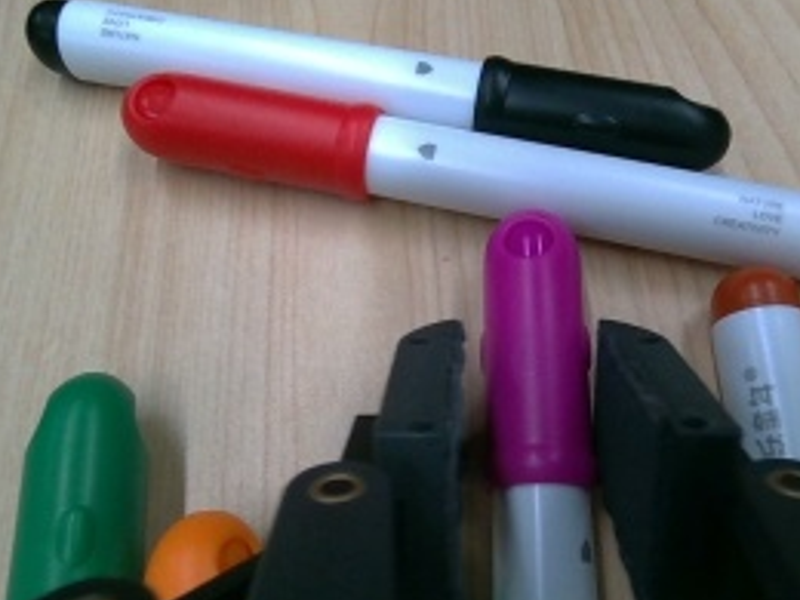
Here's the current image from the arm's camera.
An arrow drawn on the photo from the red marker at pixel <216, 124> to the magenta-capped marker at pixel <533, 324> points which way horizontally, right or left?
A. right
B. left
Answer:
A.
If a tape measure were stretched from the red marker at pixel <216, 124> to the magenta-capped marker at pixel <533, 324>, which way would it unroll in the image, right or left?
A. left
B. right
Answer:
B.
